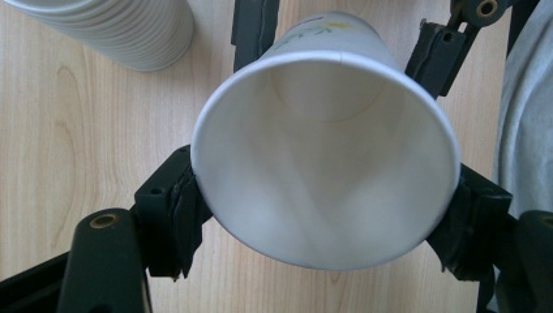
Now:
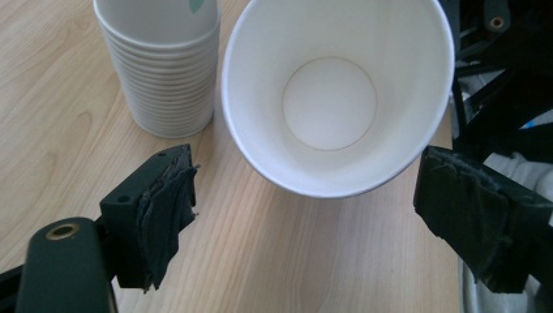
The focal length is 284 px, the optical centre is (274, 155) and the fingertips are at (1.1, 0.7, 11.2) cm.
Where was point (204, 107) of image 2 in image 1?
[182, 26]
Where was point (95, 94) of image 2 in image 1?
[59, 40]
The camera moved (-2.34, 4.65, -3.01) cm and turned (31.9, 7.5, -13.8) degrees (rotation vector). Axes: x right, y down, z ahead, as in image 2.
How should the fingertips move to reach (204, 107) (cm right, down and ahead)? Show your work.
Match in image 1: (182, 26)
Lens distortion: small
Without the rotation = (182, 26) rotated by (-31.9, -7.5, 13.8) degrees = (164, 168)
Shift in y = 168 - 107 = 61 px
Pixels from centre = 168 - 155 = 13 px
Depth = (focal length * move down - pixels from centre * move ahead) / shift = (284 * 4.65 - 13 * (-3.01)) / 61 = (1320.6 - (-39.13)) / 61 = 1359.73 / 61 = 22.3 cm
Right of the camera = (x - centre x) * depth / focal length = (204 - 274) * 22.3 / 284 = -5.5 cm
Down from the camera = (y - centre y) * depth / focal length = (107 - 155) * 22.3 / 284 = -3.8 cm
From the fingertips = (right, down, depth) - fingertips = (-5.5, -3.8, 22.3) - (1.1, 0.7, 11.2) = (-6.6, -4.5, 11.1) cm
Between the fingers? no
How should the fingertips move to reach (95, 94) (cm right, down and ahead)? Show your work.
Match in image 1: (59, 40)
Lens distortion: small
Without the rotation = (59, 40) rotated by (-31.9, -7.5, 13.8) degrees = (39, 148)
Shift in x = 39 - 95 = -56 px
Pixels from centre = 39 - 274 = -235 px
Depth = (focal length * move right - pixels from centre * move ahead) / shift = (284 * (-2.34) - (-235) * (-3.01)) / (-56) = (-664.56 - 707.35) / (-56) = -1371.91 / (-56) = 24.5 cm
Right of the camera: about -15.6 cm
Down from the camera: about -5.4 cm
From the fingertips = (right, down, depth) - fingertips = (-15.6, -5.4, 24.5) - (1.1, 0.7, 11.2) = (-16.7, -6.1, 13.3) cm
Between the fingers? no
